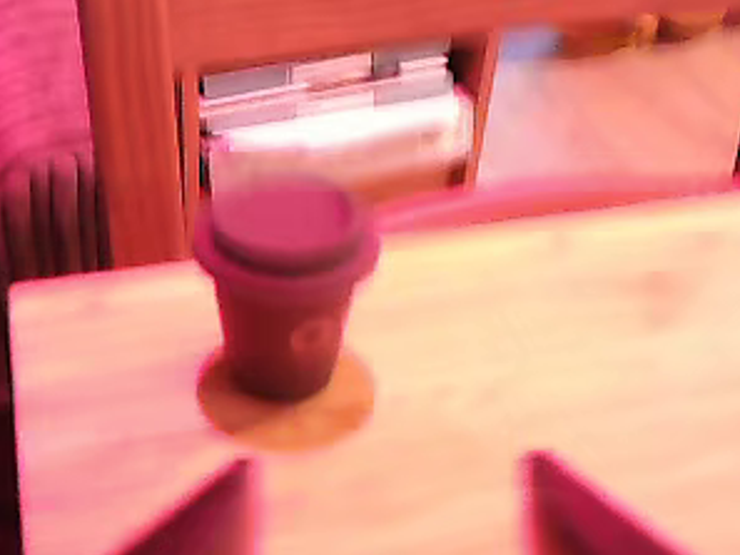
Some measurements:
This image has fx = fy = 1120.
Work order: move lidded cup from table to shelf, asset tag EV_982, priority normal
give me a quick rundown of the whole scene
A dark takeaway-style cup with a lid sits on a round coaster on a light wooden table, with two gripper fingers visible at the bottom edge. Behind the table is a wooden shelf unit holding what look like stacked papers or books. The image is blurry and has a strong pink-red tint.
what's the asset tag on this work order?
EV_982
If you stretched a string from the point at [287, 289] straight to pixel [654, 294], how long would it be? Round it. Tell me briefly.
Roughly 0.11 m in a straight line.
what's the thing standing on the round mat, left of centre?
a dark lidded cup
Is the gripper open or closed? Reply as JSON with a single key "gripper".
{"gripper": "open"}
